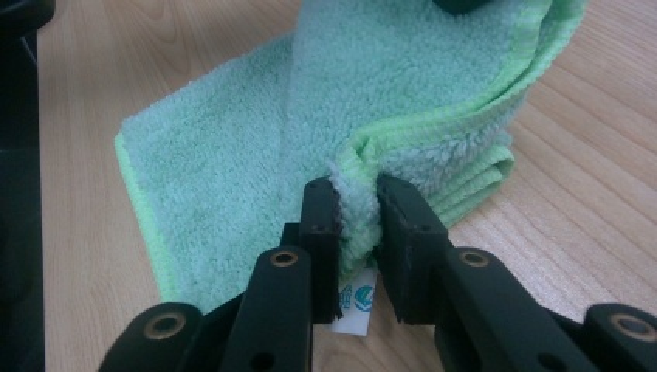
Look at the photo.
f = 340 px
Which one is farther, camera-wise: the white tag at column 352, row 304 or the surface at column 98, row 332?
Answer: the surface at column 98, row 332
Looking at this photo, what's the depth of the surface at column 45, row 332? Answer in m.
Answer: about 0.136 meters
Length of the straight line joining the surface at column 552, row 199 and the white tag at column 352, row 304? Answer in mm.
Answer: about 74 millimeters
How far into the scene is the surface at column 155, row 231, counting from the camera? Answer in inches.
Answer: about 5.2 inches
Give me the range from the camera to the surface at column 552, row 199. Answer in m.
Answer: about 0.109 meters
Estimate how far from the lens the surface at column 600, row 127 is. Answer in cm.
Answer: about 11.6 centimeters
